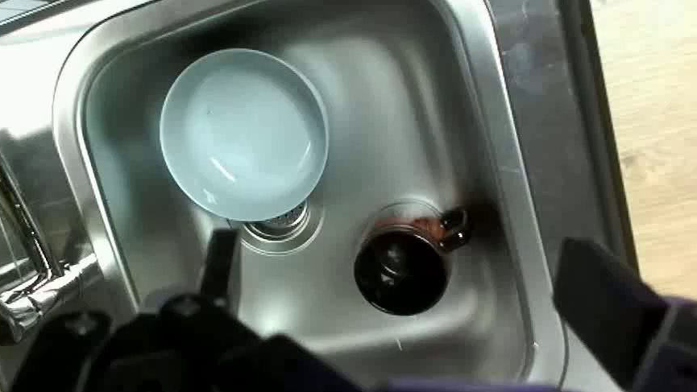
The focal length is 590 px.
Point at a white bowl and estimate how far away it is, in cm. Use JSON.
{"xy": [244, 134], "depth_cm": 65.8}
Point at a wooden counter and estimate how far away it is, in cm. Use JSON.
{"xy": [690, 118], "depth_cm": 45.3}
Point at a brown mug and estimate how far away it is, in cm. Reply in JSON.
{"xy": [400, 275], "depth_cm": 57.6}
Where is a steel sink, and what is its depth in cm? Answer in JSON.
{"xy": [392, 60], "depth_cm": 60.7}
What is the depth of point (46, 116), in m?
0.600
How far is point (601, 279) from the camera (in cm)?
13.9
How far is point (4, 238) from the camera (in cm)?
61.6
